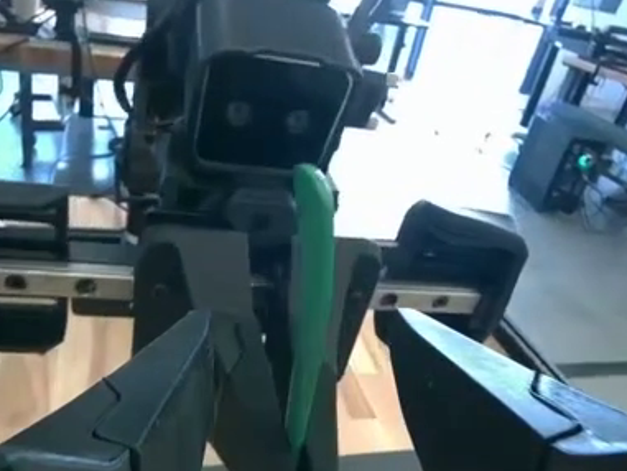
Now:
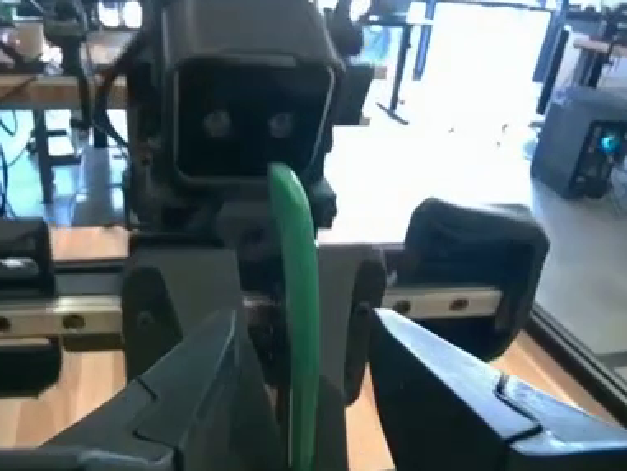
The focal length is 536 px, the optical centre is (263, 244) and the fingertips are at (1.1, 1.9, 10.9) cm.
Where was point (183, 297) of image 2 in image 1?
[196, 273]
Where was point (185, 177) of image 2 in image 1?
[201, 160]
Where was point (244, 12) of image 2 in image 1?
[275, 15]
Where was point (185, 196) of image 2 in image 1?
[199, 179]
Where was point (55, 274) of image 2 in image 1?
[68, 240]
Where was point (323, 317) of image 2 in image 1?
[332, 305]
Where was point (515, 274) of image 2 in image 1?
[495, 279]
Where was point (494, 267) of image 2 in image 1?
[476, 271]
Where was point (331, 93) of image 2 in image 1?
[347, 97]
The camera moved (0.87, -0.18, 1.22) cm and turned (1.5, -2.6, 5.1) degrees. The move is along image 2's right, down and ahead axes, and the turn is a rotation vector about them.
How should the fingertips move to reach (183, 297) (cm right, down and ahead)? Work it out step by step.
Same point in image 1: (196, 273)
Lens distortion: small
With the camera's turn undone = (196, 273) rotated by (-1.5, 2.6, -5.1) degrees = (224, 292)
Parallax in x = 224 − 183 = 41 px
Pixels from centre = 224 − 263 = -39 px
Depth = (focal length × move right − pixels from centre × move ahead) / parallax = (536 × 0.87 − (-39) × 1.22) / 41 = (466.32 − (-47.58)) / 41 = 513.9 / 41 = 12.5 cm
Right of the camera = (x − centre x) × depth / focal length = (183 − 263) × 12.5 / 536 = -1.9 cm
Down from the camera = (y − centre y) × depth / focal length = (297 − 244) × 12.5 / 536 = 1.2 cm
From the fingertips = (right, down, depth) − fingertips = (-1.9, 1.2, 12.5) − (1.1, 1.9, 10.9) = (-3.0, -0.7, 1.6) cm
If I closed now, would that point be between the fingertips? no
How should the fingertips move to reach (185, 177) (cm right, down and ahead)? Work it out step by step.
Same point in image 1: (201, 160)
Lens distortion: small
With the camera's turn undone = (201, 160) rotated by (-1.5, 2.6, -5.1) degrees = (219, 179)
Parallax in x = 219 − 185 = 34 px
Pixels from centre = 219 − 263 = -44 px
Depth = (focal length × move right − pixels from centre × move ahead) / parallax = (536 × 0.87 − (-44) × 1.22) / 34 = (466.32 − (-53.68)) / 34 = 520 / 34 = 15.3 cm
Right of the camera = (x − centre x) × depth / focal length = (185 − 263) × 15.3 / 536 = -2.2 cm
Down from the camera = (y − centre y) × depth / focal length = (177 − 244) × 15.3 / 536 = -1.9 cm
From the fingertips = (right, down, depth) − fingertips = (-2.2, -1.9, 15.3) − (1.1, 1.9, 10.9) = (-3.3, -3.8, 4.4) cm
If I closed now, would that point be between the fingertips? no
